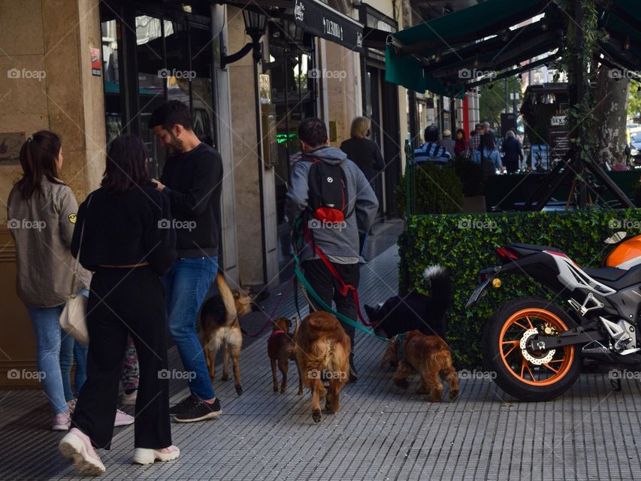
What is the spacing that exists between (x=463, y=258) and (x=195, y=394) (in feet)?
7.23

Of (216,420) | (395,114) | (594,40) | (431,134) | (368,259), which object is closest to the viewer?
(216,420)

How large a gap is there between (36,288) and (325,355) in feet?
6.03

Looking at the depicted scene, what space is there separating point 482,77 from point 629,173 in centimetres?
303

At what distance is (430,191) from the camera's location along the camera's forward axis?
9.95 meters

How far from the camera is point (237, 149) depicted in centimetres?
1298

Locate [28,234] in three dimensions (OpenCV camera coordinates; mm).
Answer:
(-1823, -35, 6600)

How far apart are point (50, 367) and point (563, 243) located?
3.67m

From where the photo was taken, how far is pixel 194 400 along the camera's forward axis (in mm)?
6908

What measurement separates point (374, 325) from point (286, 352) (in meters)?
0.90

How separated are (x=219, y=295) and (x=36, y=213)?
155cm

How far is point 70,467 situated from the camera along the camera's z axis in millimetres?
5931

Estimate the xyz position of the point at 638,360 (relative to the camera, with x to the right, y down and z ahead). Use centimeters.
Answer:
(209, 79, 697)

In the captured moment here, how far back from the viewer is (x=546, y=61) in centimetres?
1407

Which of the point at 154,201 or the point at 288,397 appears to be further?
the point at 288,397

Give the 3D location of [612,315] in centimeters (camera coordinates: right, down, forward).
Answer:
(194, 50, 705)

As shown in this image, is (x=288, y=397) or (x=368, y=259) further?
(x=368, y=259)

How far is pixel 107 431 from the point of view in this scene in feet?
18.7

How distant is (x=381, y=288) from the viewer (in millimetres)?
12568

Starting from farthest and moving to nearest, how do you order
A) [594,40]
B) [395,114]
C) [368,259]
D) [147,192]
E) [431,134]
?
[395,114] > [431,134] > [368,259] > [594,40] > [147,192]

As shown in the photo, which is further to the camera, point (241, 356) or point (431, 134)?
point (431, 134)

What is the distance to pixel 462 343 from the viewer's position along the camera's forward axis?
7762mm

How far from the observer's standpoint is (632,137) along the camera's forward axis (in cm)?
4789
